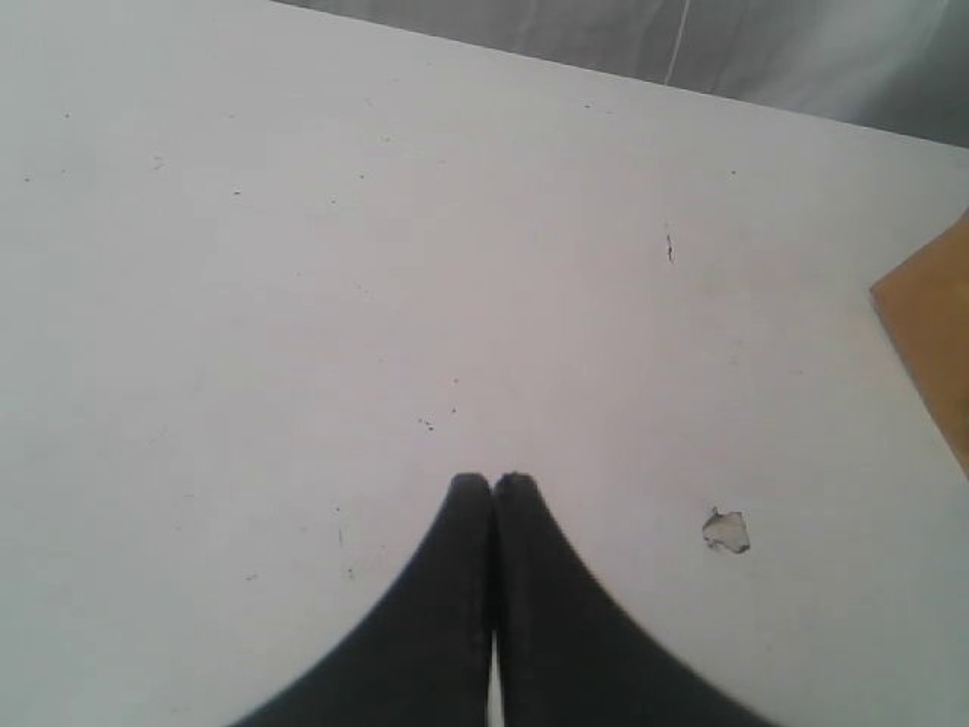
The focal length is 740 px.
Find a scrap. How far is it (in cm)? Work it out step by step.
Pixel: (725, 532)
Opposite edges: (703, 526), (748, 535)
Span in the image = √((748 - 703)² + (535 - 526)²) = 46 px
True span ≈ 2.0 cm
Depth = focal length × true span / span in the image = 740 × 2.0 / 46 = 32.2 cm
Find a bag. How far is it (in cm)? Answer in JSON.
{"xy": [933, 326], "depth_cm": 40.0}
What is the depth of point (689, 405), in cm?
38.3
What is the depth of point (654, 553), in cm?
31.4
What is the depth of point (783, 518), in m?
0.34
